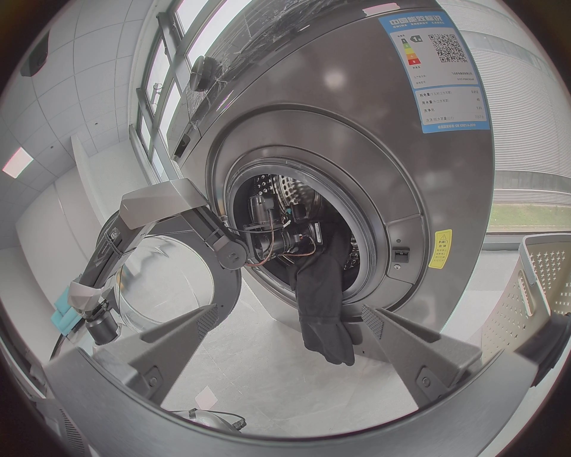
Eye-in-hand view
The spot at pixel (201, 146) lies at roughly 25.9 cm from the camera.
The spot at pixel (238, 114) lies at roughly 17.8 cm from the camera.
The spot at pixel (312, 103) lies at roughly 12.7 cm from the camera.
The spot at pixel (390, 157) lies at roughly 11.7 cm from the camera.
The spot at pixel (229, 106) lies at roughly 17.4 cm from the camera.
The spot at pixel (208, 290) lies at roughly 40.0 cm from the camera.
